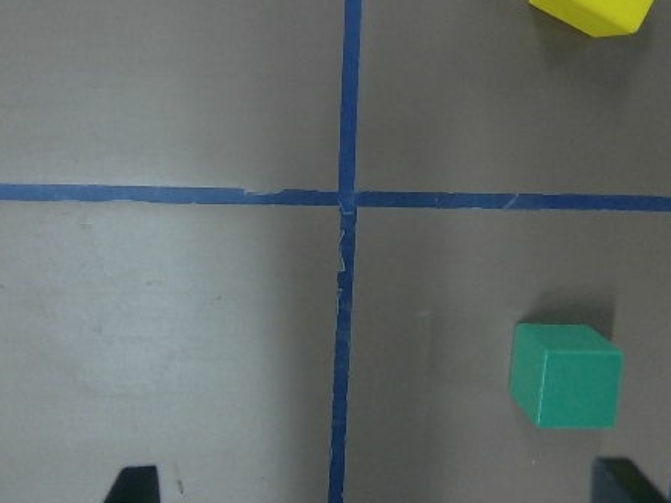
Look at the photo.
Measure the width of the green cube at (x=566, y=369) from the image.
About 67 millimetres, judging by the image.
